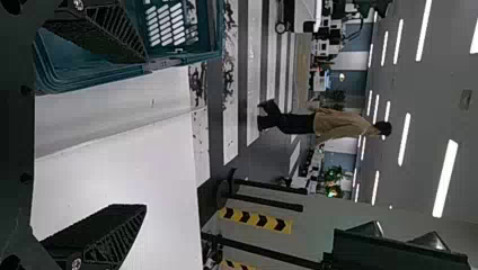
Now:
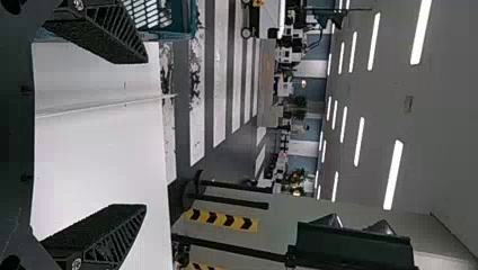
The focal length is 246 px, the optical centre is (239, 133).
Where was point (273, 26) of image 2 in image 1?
[309, 19]
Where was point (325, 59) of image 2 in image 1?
[366, 50]
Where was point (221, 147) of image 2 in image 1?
[254, 146]
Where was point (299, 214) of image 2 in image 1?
[335, 217]
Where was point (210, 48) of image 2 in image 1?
[243, 47]
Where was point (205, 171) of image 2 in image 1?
[239, 170]
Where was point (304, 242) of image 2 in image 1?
[341, 251]
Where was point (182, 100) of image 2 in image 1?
[215, 100]
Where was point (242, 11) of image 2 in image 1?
[277, 5]
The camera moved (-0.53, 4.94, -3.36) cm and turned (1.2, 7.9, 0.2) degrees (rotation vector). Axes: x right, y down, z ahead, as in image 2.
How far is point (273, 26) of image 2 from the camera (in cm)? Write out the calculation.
In image 1: (309, 19)
Lens distortion: small
Corrected for the turn = (309, 19) rotated by (-1.2, -7.9, -0.2) degrees = (273, 28)
Disparity in y = 28 − 26 = 2 px, too small to triangulate
Estimated depth ≈ 411.3 cm
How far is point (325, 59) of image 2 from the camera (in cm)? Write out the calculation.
In image 1: (366, 50)
Lens distortion: small
Corrected for the turn = (366, 50) rotated by (-1.2, -7.9, -0.2) degrees = (325, 60)
Disparity in y = 60 − 59 = 1 px, too small to triangulate
Estimated depth ≈ 1317.3 cm
